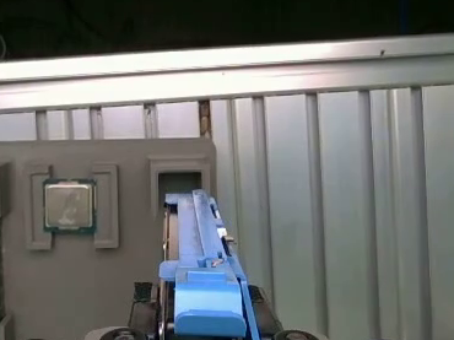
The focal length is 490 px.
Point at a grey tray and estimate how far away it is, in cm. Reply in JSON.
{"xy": [112, 295], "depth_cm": 35.2}
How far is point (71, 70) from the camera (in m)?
0.353
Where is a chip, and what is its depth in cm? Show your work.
Pixel: (69, 206)
Edge pixels: (69, 179), (69, 232)
Span in the image = 232 - 179 = 53 px
Actual span ≈ 3.7 cm
Distance from the camera = focal length · actual span / span in the image = 490 · 3.7 / 53 = 34.2 cm
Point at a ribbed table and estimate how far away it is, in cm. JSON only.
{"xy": [395, 209], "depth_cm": 36.4}
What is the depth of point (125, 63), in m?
0.354
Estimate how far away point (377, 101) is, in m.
0.361
